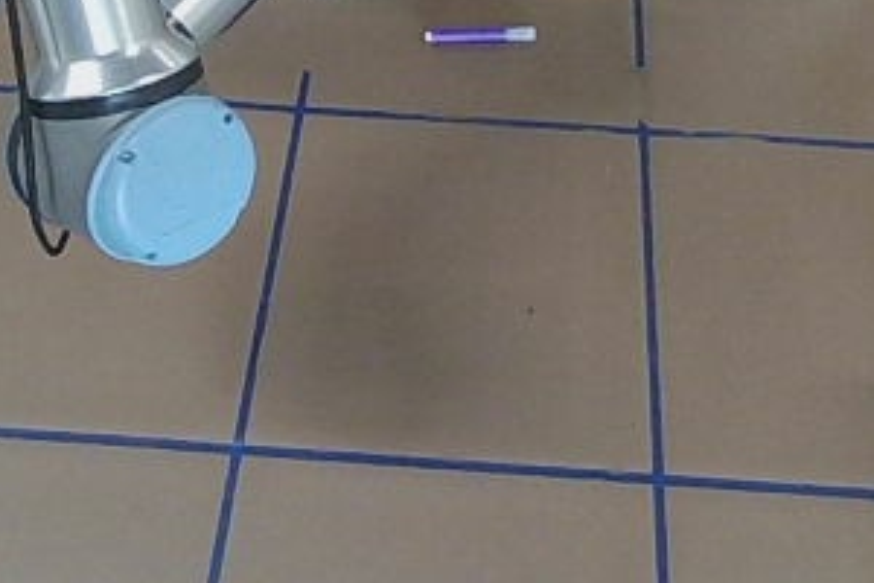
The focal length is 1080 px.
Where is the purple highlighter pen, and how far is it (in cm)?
(499, 36), 131.8 cm
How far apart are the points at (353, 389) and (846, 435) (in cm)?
47.7
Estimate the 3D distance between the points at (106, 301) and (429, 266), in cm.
33.7
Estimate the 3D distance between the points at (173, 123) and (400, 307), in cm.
48.6
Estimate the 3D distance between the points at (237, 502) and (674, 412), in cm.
42.4
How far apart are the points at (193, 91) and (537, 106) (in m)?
0.62
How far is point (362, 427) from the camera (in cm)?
103.8
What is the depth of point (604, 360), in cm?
107.7
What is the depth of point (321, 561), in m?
0.97
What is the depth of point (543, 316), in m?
1.11
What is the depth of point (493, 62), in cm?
130.1
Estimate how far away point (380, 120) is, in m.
1.25
